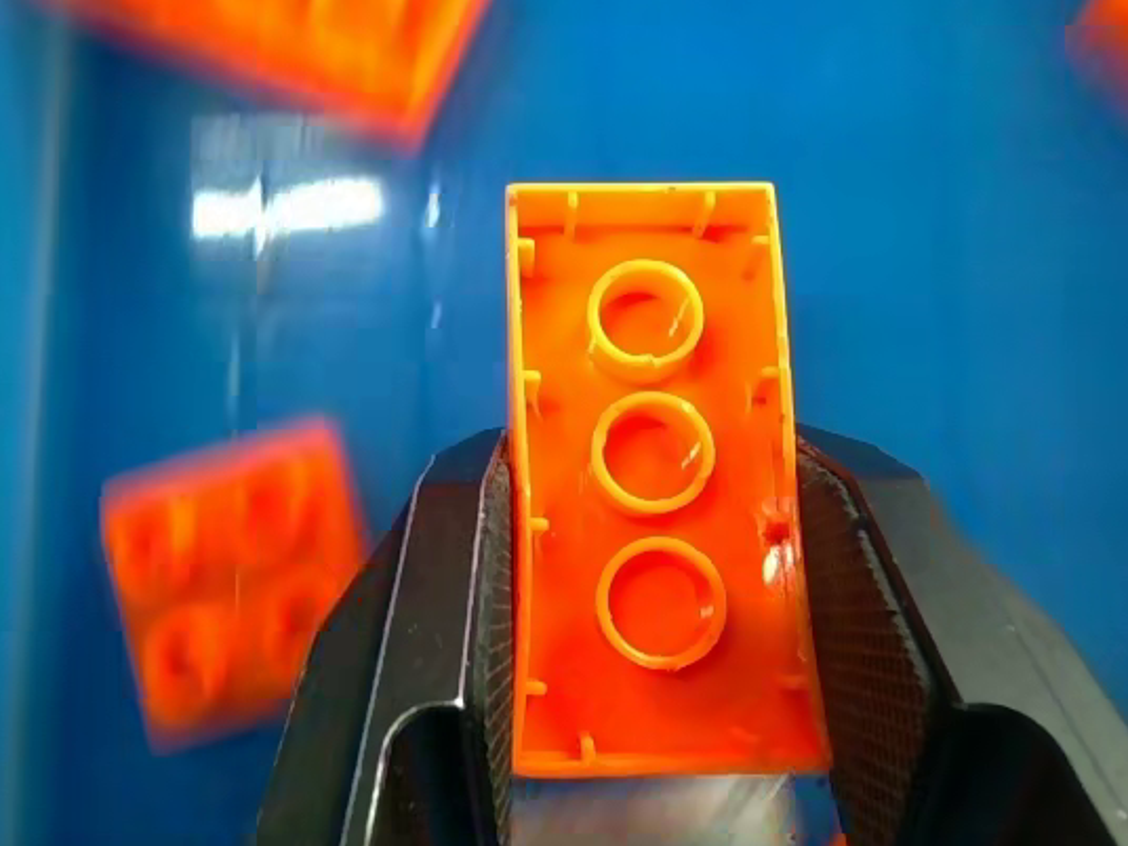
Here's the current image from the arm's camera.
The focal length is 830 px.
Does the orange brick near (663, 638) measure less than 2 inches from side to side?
Yep.
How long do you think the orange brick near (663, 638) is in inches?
2.5
